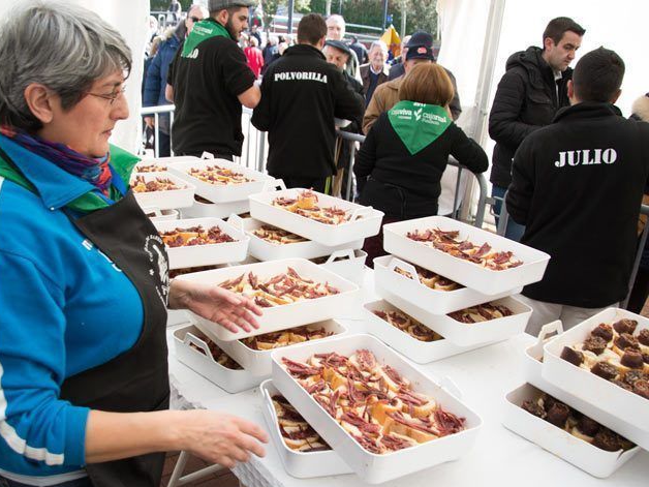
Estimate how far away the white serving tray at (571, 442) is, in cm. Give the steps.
Edge pixels: (504, 396), (623, 464)
Physical size ≈ 35.1 cm
Apparent size = √((623 − 504)² + (464 − 396)²) = 137 px
Focal length ≈ 590 px
Distance from the camera = focal length × physical size / apparent size = 590 × 35.1 / 137 = 151.2 cm
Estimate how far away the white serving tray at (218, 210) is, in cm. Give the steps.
Edge pixels: (180, 210), (248, 212)
Physical size ≈ 33.9 cm
Apparent size = √((248 − 180)² + (212 − 210)²) = 68 px
Distance from the camera = focal length × physical size / apparent size = 590 × 33.9 / 68 = 294.1 cm
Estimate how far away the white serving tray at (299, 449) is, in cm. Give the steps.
Edge pixels: (261, 383), (345, 474)
Physical size ≈ 29.5 cm
Apparent size = √((345 − 261)² + (474 − 383)²) = 124 px
Distance from the camera = focal length × physical size / apparent size = 590 × 29.5 / 124 = 140.4 cm
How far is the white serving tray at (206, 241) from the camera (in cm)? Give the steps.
Edge pixels: (165, 245), (248, 238)
Physical size ≈ 31.1 cm
Apparent size = √((248 − 165)² + (245 − 238)²) = 83 px
Distance from the camera = focal length × physical size / apparent size = 590 × 31.1 / 83 = 221.1 cm
